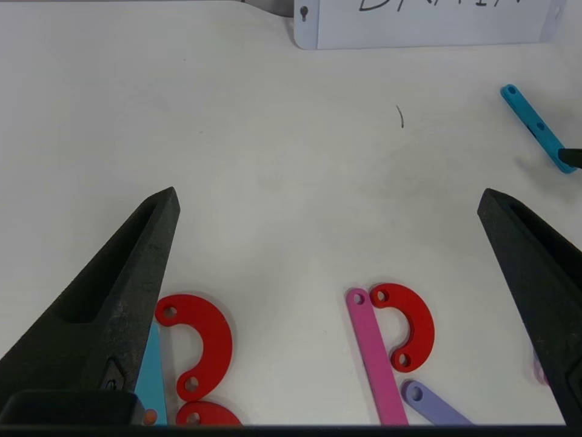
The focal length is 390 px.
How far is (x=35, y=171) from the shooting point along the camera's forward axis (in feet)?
0.98

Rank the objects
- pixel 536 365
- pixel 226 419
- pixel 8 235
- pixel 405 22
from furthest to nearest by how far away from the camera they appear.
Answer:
1. pixel 405 22
2. pixel 536 365
3. pixel 8 235
4. pixel 226 419

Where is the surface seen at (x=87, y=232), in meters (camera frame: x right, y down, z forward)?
(-0.149, 0.010, 0.289)

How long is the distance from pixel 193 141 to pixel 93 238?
4.36 inches

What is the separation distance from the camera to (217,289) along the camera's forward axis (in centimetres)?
29.2

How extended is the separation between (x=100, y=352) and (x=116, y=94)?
0.32 metres

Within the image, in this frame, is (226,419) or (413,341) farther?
(413,341)

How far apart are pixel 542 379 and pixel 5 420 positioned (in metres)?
0.38

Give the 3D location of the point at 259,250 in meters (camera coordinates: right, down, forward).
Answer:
(-0.025, 0.025, 0.309)

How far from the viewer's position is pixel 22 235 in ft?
0.92

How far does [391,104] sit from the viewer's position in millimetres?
393

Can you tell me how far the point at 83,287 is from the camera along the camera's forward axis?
8.4 cm

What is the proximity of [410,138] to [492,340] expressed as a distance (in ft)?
0.65

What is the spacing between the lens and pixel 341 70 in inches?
15.63

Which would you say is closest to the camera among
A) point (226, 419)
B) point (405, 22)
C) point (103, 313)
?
point (103, 313)

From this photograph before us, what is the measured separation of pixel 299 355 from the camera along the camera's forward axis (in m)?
0.29

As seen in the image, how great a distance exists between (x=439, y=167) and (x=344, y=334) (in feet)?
0.62

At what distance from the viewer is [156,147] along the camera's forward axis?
1.065 feet

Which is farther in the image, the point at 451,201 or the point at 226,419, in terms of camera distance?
the point at 451,201

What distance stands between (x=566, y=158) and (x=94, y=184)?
409mm

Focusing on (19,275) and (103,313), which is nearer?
(103,313)

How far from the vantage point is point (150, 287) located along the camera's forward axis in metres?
0.10

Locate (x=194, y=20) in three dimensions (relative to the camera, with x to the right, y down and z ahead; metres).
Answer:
(-0.094, -0.195, 0.385)
